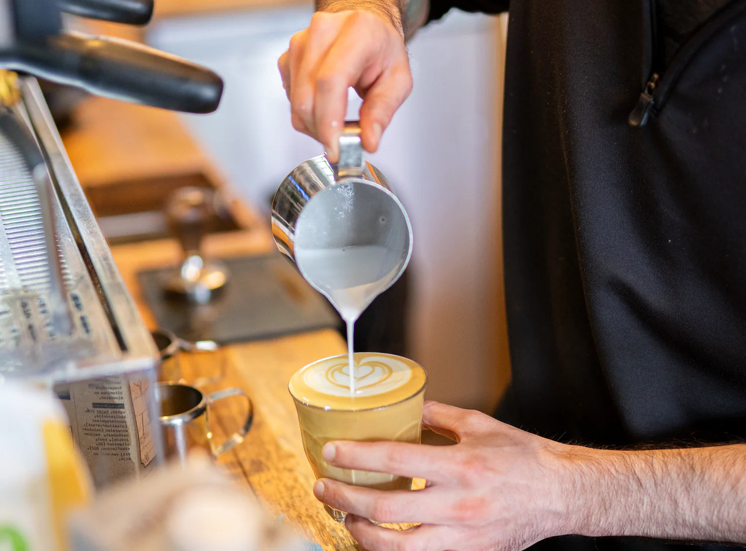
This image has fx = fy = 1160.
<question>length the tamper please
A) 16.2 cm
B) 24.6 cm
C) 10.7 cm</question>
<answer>C)</answer>
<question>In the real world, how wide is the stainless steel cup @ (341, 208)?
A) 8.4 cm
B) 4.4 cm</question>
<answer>A)</answer>
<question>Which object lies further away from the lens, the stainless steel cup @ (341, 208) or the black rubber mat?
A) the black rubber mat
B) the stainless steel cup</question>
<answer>A)</answer>
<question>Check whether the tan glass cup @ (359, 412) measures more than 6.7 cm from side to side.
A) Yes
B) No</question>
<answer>A)</answer>
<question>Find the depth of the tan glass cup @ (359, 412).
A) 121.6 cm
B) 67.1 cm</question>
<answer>B)</answer>
